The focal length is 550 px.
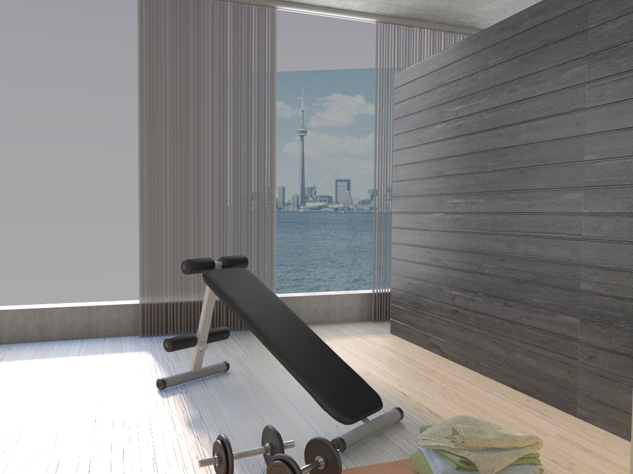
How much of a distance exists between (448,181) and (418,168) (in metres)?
0.42

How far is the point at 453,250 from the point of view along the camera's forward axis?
371 centimetres

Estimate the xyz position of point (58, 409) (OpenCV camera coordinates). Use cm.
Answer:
(-130, 87, 277)

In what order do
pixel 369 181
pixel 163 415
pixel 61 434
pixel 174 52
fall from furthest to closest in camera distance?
pixel 369 181 > pixel 174 52 > pixel 163 415 > pixel 61 434

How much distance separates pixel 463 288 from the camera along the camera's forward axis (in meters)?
3.59

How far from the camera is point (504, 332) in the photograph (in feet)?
10.6

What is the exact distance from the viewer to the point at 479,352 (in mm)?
3454

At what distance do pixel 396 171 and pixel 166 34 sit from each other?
2133mm

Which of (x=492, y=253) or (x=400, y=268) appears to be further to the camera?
(x=400, y=268)

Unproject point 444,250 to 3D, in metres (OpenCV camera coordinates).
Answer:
(0.89, 0.10, 3.81)

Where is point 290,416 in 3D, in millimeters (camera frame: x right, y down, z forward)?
(-126, 885, 2702)

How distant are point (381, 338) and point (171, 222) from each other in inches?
75.7

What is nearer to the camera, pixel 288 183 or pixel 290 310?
pixel 290 310

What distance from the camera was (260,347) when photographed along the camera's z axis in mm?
4057

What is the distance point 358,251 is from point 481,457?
32082mm

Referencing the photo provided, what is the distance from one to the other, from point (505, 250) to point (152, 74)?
296 cm

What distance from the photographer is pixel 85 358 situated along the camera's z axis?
12.2 ft

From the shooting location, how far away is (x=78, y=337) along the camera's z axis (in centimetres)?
426

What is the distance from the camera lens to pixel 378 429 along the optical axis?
2469 millimetres

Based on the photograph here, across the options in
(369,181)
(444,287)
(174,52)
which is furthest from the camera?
(369,181)

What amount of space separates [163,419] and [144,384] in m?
0.59

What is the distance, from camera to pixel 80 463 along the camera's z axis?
2182mm

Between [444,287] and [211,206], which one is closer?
[444,287]
